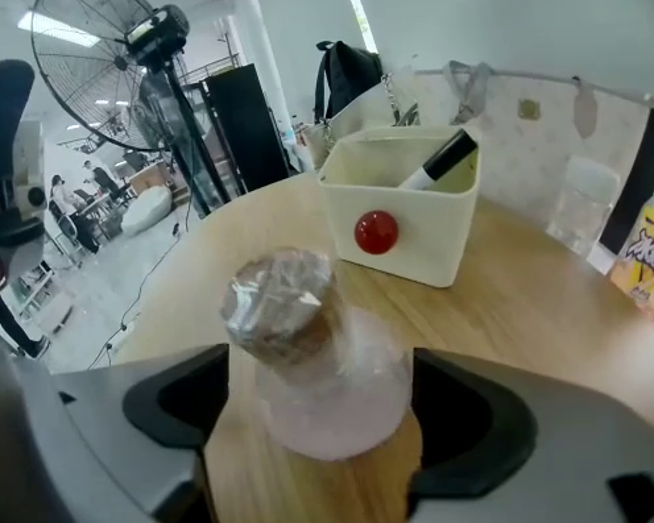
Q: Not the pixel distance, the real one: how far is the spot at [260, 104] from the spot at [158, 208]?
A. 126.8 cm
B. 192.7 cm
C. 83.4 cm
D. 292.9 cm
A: B
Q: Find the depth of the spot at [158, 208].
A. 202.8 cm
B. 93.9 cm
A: A
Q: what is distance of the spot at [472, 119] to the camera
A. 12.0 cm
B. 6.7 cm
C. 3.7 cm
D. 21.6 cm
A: D
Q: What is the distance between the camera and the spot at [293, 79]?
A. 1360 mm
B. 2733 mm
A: A
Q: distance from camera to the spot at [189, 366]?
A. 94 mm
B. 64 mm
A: B
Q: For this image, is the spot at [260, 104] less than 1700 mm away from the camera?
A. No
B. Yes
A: B
